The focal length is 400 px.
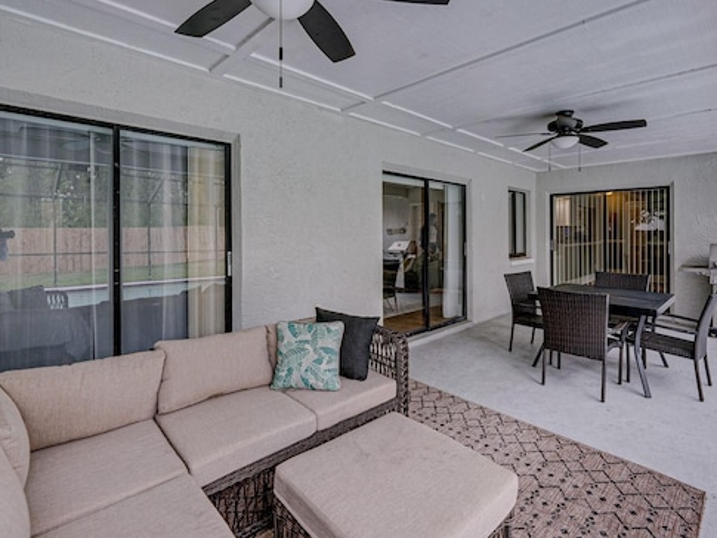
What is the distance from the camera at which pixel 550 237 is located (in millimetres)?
7149

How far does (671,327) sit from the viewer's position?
5.28 meters

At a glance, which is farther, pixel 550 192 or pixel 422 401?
pixel 550 192

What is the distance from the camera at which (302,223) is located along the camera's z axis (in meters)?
3.62

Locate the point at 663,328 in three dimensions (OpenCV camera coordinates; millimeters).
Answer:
(4000, 769, 5080)

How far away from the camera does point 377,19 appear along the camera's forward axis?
2.12 metres

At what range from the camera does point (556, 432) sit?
9.24 feet

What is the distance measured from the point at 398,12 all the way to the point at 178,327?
2693 millimetres

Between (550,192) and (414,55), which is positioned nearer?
(414,55)

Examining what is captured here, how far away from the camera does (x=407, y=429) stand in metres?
2.01

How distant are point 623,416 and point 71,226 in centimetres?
413

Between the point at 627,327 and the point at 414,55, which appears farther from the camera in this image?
the point at 627,327

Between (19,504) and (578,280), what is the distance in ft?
26.9

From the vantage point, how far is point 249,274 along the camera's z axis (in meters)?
3.31

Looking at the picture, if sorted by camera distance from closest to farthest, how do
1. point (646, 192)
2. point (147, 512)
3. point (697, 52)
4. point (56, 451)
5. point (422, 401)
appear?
1. point (147, 512)
2. point (56, 451)
3. point (697, 52)
4. point (422, 401)
5. point (646, 192)

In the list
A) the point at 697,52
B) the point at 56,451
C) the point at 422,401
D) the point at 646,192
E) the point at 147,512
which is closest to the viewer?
the point at 147,512

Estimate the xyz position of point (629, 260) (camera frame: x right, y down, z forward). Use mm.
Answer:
(4711, -159, 6668)

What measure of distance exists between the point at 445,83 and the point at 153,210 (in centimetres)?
243

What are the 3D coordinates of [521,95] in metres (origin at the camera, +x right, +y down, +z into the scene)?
(1.39, -1.48, 3.20)

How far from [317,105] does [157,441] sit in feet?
9.44

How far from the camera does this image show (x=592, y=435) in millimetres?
2761

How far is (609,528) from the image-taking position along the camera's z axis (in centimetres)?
195

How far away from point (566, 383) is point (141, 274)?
3673 millimetres
